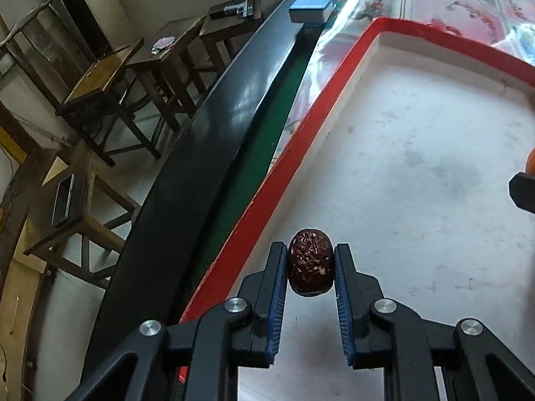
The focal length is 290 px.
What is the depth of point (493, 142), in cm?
17.6
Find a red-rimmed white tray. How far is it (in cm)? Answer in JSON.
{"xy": [402, 159], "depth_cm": 17.7}
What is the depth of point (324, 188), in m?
0.174
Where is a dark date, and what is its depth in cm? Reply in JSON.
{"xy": [309, 249], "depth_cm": 11.6}
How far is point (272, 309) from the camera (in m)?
0.080
